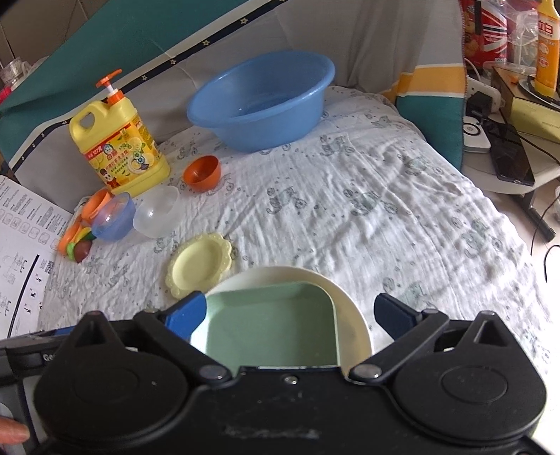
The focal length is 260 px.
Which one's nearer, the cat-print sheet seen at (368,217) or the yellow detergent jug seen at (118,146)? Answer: Should be the cat-print sheet.
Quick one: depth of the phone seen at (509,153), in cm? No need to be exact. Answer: Looks like 32cm.
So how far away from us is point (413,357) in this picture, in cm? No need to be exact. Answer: I'd estimate 6cm.
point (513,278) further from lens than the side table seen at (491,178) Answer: no
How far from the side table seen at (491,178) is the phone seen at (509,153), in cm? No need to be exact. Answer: It comes to 8cm.
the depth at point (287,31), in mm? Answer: Estimated at 442mm.
